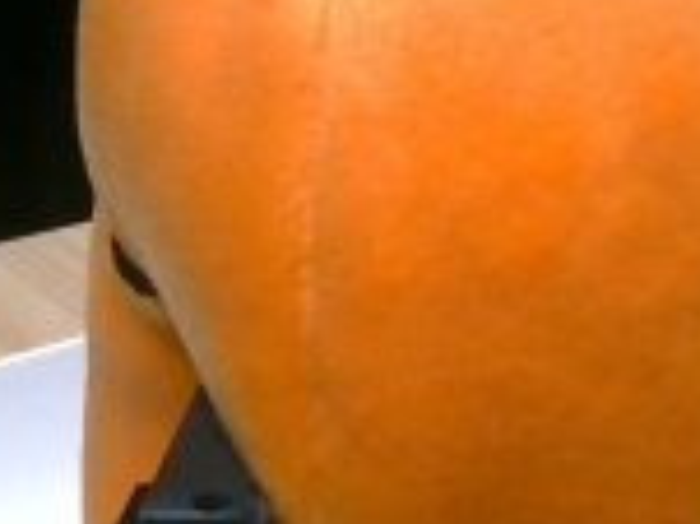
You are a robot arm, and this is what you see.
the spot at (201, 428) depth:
8.4 cm
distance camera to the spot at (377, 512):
7.1 cm
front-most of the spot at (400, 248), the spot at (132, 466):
the spot at (400, 248)
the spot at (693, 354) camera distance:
7.0 cm
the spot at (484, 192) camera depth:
6.8 cm
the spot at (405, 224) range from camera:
6.8 cm
